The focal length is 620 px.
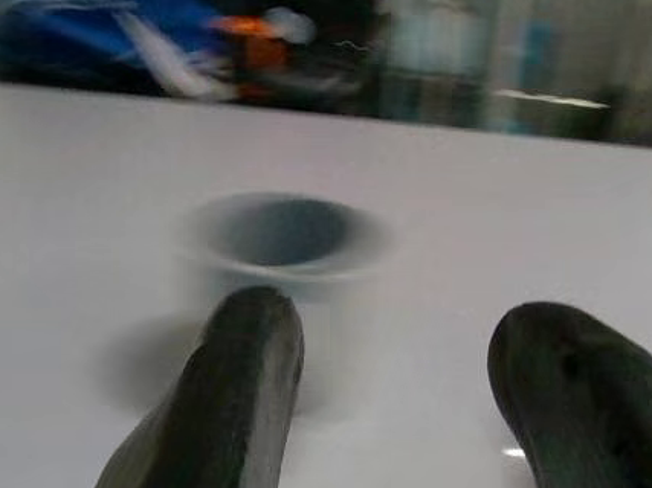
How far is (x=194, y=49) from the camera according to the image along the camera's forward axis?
0.90m

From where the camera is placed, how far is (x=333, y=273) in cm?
23.3

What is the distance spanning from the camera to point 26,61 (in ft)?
3.00

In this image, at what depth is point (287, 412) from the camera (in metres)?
0.09

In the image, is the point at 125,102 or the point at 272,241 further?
the point at 125,102

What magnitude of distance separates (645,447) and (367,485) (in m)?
0.18

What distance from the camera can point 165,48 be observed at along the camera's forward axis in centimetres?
86.4

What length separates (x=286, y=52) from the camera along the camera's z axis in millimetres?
915

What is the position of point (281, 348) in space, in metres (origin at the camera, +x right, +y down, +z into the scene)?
(-0.006, 0.014, 0.085)

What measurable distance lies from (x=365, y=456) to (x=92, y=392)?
12.1cm

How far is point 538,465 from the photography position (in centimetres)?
8.7

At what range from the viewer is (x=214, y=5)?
940 mm

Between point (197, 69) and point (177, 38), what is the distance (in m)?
0.05

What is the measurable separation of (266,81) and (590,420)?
0.82 metres

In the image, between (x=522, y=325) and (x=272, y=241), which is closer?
(x=522, y=325)

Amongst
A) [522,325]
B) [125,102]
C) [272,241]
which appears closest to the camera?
[522,325]

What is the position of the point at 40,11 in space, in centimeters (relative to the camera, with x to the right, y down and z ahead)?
(-37.7, -30.6, 85.4)

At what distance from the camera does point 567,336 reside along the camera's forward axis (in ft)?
0.27

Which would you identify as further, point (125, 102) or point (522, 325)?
point (125, 102)

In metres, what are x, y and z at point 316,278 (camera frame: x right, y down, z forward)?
(-0.003, 0.013, 0.228)

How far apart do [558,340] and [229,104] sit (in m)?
0.81

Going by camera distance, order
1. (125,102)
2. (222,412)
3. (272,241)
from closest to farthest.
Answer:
(222,412)
(272,241)
(125,102)

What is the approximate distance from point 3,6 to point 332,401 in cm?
88.7
